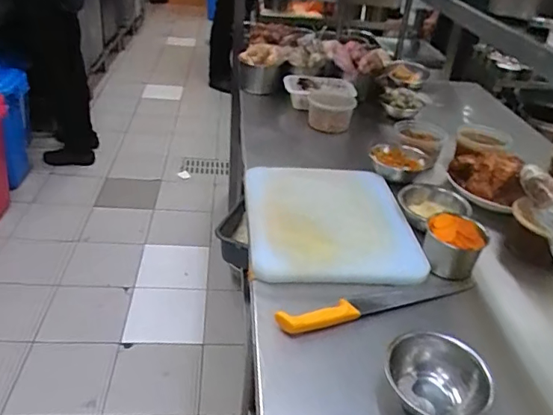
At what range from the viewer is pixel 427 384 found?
0.754 m

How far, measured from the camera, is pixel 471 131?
140.1 cm

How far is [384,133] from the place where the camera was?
4.815 ft

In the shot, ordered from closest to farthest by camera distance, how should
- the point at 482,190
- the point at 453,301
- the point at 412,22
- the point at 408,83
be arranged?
the point at 453,301 < the point at 482,190 < the point at 408,83 < the point at 412,22

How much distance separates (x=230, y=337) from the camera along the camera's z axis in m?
1.934

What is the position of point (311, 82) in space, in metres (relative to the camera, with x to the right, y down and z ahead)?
(0.120, -0.430, 1.720)

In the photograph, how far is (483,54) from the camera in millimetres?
2614

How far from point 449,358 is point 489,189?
1.860ft

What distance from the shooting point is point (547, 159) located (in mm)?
1232

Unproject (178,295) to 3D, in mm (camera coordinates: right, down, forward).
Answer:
(-416, 372, 2119)

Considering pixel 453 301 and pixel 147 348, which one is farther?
pixel 147 348

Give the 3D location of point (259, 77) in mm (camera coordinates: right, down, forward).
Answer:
(-60, -466, 1789)

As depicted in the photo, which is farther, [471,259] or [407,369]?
[471,259]

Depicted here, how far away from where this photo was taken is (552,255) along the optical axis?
0.978m

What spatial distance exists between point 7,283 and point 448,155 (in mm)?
1827

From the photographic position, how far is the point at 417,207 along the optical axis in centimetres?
113.5

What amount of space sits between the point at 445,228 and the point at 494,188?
0.273m

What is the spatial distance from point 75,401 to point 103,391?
0.104 meters

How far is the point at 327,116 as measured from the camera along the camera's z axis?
61.20 inches

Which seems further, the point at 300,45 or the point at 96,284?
the point at 96,284

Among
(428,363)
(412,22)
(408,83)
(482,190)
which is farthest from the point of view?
(412,22)

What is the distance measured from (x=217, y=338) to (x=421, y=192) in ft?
3.614

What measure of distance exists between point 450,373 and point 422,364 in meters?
0.041
